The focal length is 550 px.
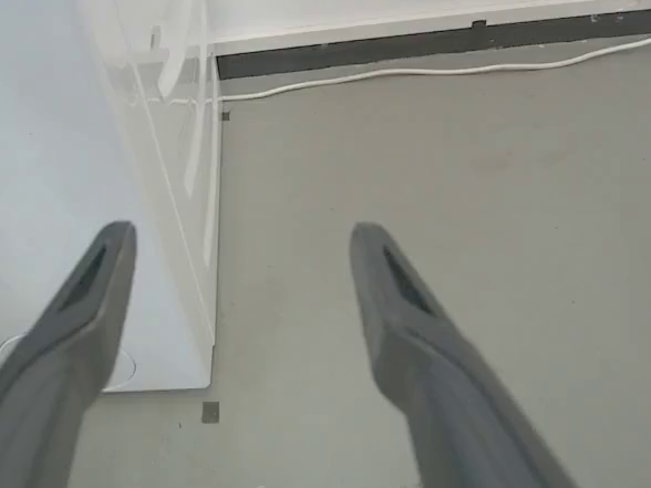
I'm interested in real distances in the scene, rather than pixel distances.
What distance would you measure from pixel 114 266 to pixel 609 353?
0.58 m

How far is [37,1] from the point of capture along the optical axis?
225 millimetres

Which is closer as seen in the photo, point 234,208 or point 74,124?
point 74,124

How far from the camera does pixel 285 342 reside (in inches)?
22.64

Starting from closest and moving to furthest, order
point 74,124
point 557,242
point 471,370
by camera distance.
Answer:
point 471,370 → point 74,124 → point 557,242

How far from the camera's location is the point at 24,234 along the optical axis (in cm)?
32.6

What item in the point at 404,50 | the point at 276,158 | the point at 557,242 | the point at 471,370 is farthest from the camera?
the point at 404,50

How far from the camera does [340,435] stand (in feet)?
1.69

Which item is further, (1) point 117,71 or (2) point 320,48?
(2) point 320,48

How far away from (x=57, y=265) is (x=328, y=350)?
1.000 feet

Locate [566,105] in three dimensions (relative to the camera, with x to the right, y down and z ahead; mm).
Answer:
(324, -192, 811)

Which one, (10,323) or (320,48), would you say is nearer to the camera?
(10,323)

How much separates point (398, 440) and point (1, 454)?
489mm

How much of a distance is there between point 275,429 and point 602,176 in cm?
51.0

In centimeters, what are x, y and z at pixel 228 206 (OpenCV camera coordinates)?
(-12.4, -5.1, 68.8)

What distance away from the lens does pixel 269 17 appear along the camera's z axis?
0.78m

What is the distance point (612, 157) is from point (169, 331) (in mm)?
608

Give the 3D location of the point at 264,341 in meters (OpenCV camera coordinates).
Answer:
(-0.065, 0.101, 0.576)

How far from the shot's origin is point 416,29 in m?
0.81

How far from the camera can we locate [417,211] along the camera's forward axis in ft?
2.27

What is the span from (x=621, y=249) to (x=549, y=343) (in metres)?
0.16

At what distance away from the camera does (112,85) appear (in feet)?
0.87

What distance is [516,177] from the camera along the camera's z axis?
0.73 m
